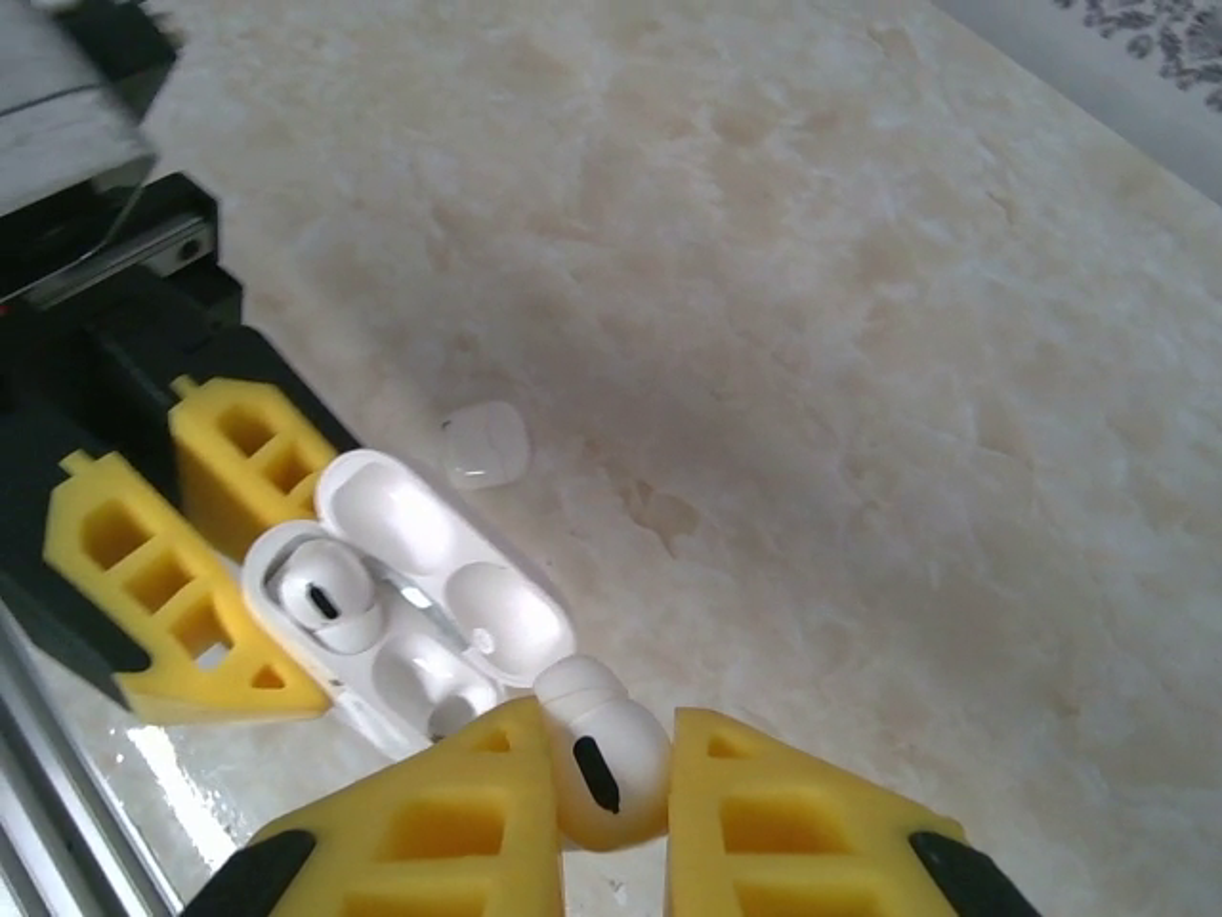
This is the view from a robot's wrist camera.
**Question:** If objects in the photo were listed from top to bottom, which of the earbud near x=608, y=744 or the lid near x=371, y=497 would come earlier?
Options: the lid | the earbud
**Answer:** the lid

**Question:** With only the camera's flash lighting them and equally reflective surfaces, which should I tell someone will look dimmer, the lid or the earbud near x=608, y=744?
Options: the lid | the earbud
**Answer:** the lid

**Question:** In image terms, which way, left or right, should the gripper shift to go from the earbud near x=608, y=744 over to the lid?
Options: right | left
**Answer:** left

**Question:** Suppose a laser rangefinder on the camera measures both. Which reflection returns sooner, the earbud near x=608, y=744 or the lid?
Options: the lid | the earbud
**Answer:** the earbud

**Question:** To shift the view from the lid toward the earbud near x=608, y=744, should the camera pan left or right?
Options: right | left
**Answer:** right

